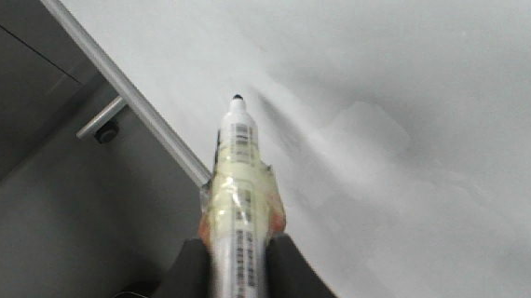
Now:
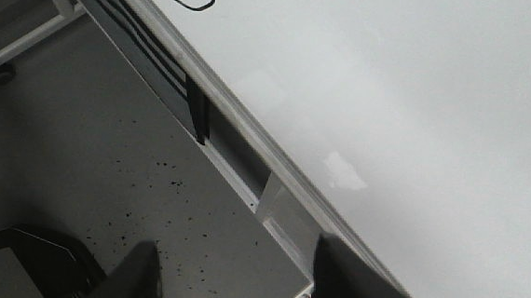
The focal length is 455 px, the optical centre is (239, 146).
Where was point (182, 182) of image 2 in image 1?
hidden
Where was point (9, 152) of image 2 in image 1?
[121, 208]
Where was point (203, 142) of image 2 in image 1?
hidden
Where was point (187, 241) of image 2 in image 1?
hidden
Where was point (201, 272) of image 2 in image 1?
out of view
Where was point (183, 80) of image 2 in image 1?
hidden
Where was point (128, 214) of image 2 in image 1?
hidden
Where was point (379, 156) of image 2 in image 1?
out of view
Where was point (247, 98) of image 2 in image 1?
out of view
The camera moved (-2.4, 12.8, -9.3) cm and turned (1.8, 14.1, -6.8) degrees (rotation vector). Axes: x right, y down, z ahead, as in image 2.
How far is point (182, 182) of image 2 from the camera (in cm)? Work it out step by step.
Same point in image 1: hidden, so can't triangulate
Depth by eye ≈ 116.5 cm
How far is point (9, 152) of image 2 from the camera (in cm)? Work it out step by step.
Same point in image 1: (121, 208)
Lens distortion: small
Corrected for the turn = (121, 208) rotated by (-1.8, -14.1, 6.8) degrees = (-19, 207)
Disparity in y = 207 − 152 = 55 px
Pixels from centre = 207 − 146 = 61 px
Depth = (focal length × move down − pixels from centre × move ahead) / disparity = (455 × 12.8 − 61 × (-9.3)) / 55 = (5824 − (-567.3)) / 55 = 6391.3 / 55 = 116.2 cm
